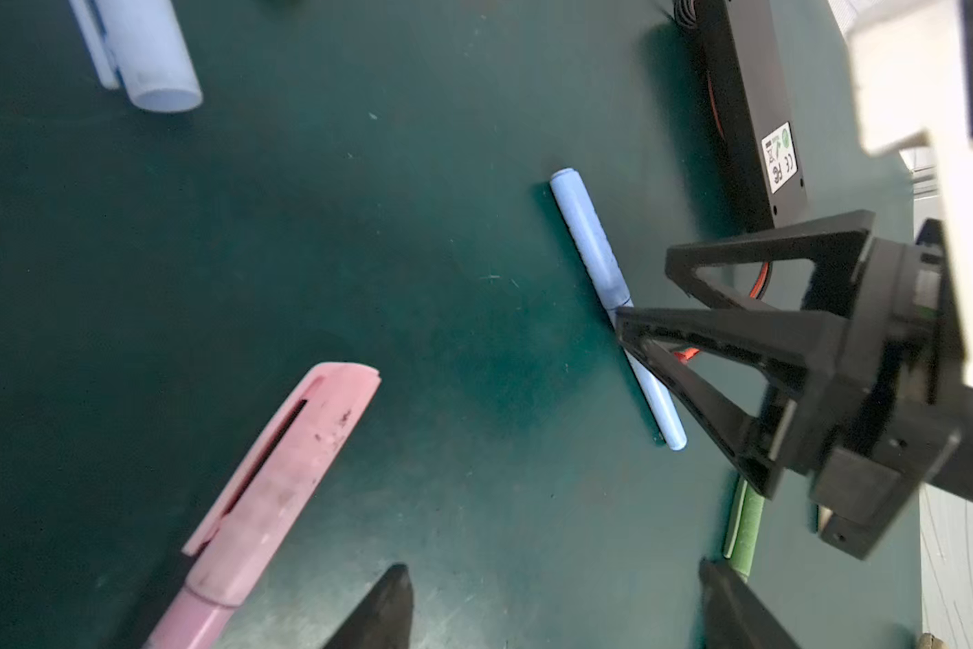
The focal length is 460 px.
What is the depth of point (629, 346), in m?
0.187
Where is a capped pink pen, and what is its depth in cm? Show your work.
Location: (245, 524)
Opposite edges: (187, 540), (255, 584)
Apparent size = √((255 - 187)² + (584 - 540)²) = 81 px
True size ≈ 1.8 cm
Depth = focal length × true size / apparent size = 460 × 1.8 / 81 = 10.2 cm
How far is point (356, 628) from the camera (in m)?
0.075
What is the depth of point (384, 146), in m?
0.145
